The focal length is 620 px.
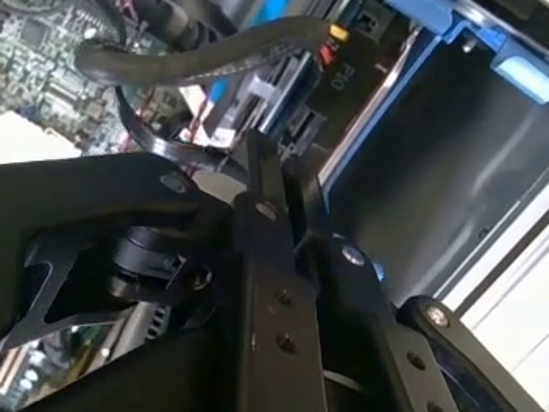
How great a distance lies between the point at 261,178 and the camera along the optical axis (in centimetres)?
13.3

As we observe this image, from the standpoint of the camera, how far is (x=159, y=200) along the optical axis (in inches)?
4.16

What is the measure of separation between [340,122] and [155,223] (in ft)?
0.267

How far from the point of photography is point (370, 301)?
0.359 ft

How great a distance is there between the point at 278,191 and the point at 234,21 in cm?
18.8

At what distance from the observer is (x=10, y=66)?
0.307 meters

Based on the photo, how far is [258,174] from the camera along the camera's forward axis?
0.444 ft

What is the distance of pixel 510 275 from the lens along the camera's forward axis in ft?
1.177

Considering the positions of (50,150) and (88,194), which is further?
(50,150)

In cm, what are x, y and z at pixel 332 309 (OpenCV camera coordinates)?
(1.0, 1.8, 10.8)

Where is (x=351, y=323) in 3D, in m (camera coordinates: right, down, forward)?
(0.013, 0.020, 0.104)

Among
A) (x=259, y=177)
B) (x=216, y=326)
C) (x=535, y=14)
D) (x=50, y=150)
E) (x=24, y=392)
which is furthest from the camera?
(x=24, y=392)

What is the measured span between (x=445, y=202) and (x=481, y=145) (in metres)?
0.022

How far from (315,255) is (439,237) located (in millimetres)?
93

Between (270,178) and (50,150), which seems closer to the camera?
(270,178)

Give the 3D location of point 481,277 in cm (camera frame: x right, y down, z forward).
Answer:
(5.7, 2.0, 17.3)

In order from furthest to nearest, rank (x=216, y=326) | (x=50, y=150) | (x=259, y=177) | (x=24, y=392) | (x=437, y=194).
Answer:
(x=24, y=392) → (x=50, y=150) → (x=437, y=194) → (x=259, y=177) → (x=216, y=326)

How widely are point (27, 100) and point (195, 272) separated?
240mm

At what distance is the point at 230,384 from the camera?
78 mm

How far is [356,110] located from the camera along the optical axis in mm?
171

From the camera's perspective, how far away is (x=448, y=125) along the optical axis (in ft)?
0.781

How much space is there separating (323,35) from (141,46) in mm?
165

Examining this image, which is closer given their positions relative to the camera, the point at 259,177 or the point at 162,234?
the point at 162,234
